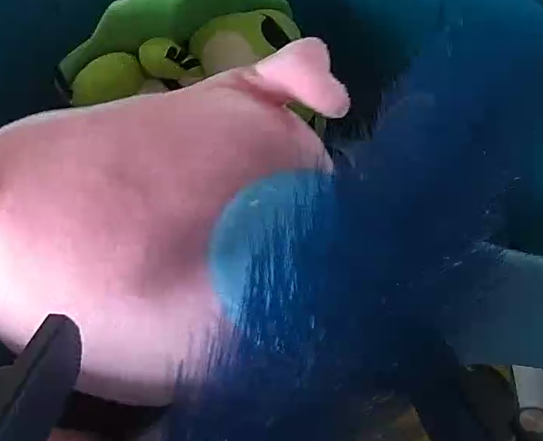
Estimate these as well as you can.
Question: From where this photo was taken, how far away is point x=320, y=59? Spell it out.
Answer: One hundred fifty-seven millimetres.

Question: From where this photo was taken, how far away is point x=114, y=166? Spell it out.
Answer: One hundred twenty-nine millimetres.

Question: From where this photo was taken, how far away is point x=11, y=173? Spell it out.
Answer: One hundred twenty-five millimetres.

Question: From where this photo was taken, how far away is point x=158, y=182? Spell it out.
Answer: One hundred thirty millimetres.

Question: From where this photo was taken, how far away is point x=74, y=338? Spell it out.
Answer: One hundred six millimetres.

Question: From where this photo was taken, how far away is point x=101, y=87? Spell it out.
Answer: Three hundred thirteen millimetres.

